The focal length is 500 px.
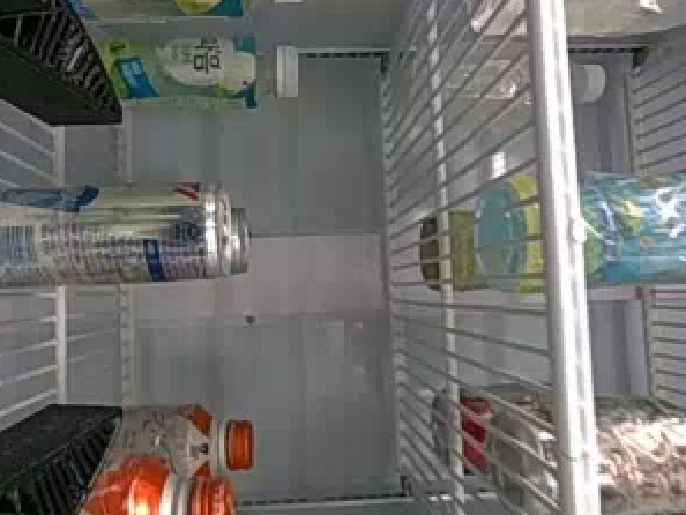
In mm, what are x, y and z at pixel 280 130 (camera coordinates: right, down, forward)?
(-69, -139, 546)

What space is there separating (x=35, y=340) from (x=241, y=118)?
0.32 m

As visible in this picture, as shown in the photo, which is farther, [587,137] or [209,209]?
[587,137]

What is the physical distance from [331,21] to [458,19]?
0.18 metres

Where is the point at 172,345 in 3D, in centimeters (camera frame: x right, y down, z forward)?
(-18.2, 9.3, 52.0)

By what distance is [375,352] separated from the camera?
0.54 meters

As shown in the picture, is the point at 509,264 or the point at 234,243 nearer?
the point at 509,264

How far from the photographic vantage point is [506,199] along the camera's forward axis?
272 mm

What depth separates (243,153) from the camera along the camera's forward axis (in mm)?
542

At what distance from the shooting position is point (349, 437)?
0.53m

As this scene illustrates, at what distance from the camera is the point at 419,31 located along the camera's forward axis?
1.343ft

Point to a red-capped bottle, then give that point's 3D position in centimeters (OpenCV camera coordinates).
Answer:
(652, 460), at (15.4, 10.2, 26.0)

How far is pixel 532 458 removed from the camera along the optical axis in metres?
0.26

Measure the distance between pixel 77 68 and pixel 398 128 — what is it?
38.4cm

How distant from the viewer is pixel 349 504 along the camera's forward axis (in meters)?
0.49

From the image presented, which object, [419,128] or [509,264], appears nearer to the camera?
[509,264]

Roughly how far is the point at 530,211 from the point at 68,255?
229 millimetres

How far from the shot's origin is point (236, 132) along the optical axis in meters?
0.54
